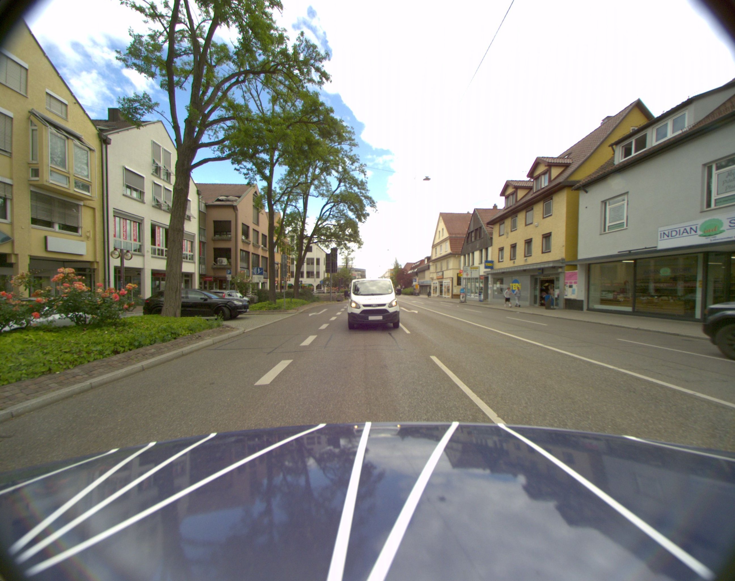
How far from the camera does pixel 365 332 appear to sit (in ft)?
31.7

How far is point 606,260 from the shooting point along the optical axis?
13.6 m

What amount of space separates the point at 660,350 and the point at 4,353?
14.4 metres

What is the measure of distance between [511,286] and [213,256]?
3334 centimetres

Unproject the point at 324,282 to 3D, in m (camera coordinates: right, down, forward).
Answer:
(-9.84, -2.36, 57.44)

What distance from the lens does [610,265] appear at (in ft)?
52.9

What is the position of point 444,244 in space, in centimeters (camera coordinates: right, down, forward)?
(1330, -855, 4535)

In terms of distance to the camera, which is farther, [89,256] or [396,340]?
[89,256]

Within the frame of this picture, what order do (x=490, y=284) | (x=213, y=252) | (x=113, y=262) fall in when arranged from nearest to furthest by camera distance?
(x=113, y=262) → (x=490, y=284) → (x=213, y=252)

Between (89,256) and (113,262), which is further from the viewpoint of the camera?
(113,262)

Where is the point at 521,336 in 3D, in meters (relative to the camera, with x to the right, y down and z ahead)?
(5.24, 1.47, 8.85)

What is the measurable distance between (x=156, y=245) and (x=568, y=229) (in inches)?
1341

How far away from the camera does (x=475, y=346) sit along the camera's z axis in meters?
7.22

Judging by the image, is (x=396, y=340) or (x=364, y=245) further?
(x=364, y=245)

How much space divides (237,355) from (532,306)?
22.7 metres

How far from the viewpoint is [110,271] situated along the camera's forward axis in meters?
17.8

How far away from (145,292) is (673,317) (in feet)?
110

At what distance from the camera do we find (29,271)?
1351 cm

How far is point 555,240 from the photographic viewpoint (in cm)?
1897

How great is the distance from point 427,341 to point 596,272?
49.1 feet

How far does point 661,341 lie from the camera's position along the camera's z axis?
8.44 meters

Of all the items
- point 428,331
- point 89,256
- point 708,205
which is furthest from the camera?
point 89,256

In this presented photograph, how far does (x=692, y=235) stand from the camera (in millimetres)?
10194
